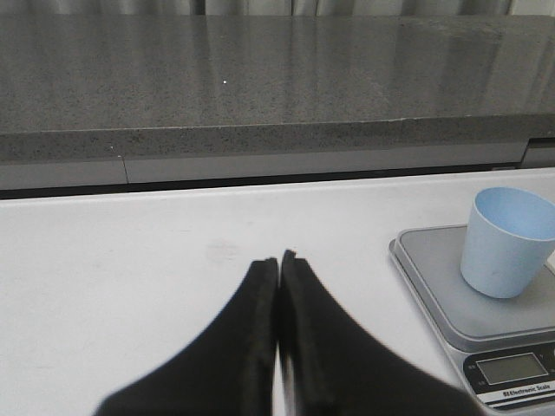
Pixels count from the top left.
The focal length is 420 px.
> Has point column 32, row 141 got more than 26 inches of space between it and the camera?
No
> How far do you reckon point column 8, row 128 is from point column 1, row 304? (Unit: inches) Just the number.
8.6
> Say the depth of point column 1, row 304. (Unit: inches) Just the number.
16.6
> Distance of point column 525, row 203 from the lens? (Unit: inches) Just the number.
15.1
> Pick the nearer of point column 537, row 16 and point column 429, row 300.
point column 429, row 300
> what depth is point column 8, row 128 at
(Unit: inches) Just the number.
20.5
